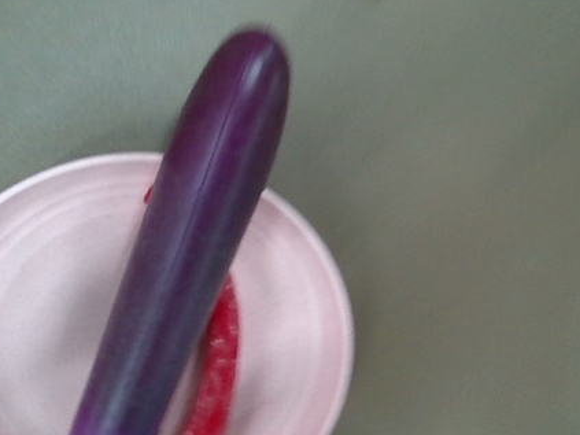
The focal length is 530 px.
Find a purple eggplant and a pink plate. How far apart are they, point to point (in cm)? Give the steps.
Purple eggplant: at (217, 165), depth ≈ 19.0 cm
Pink plate: at (13, 299), depth ≈ 24.1 cm
Offset across the image ≈ 11.3 cm
Depth offset = 24.1 - 19.0 = 5.1 cm
Total distance = √(offset across the image² + depth offset²) = √(11.3² + 5.1²) = 12.4 cm
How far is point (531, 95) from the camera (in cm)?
29.8
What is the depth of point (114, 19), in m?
0.233
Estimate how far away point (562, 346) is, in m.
0.344
